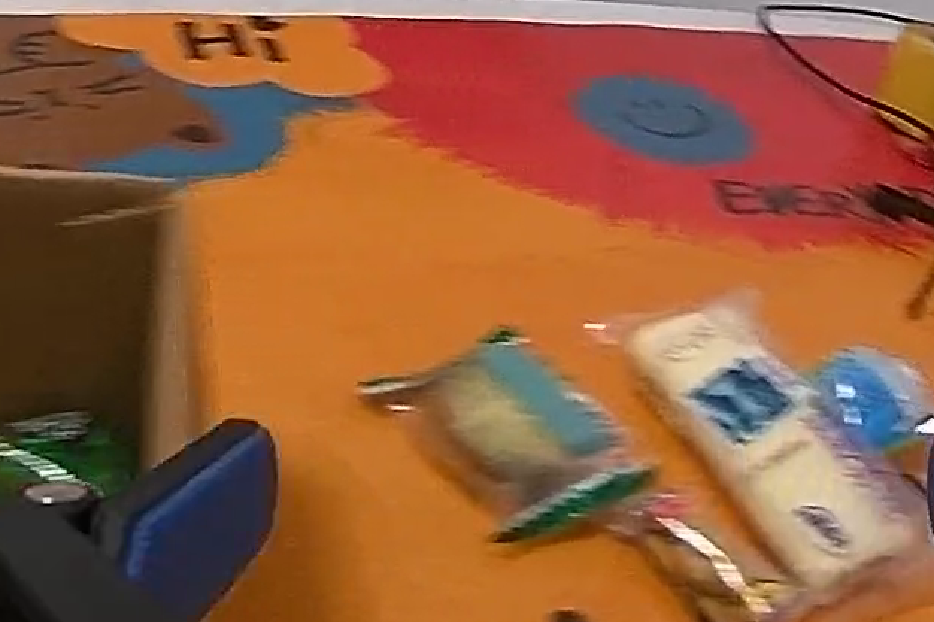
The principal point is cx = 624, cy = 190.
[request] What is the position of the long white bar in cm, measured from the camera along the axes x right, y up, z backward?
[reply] 5.1, -8.6, -34.4
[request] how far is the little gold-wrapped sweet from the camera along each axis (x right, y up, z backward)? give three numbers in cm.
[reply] 3.2, -11.6, -30.4
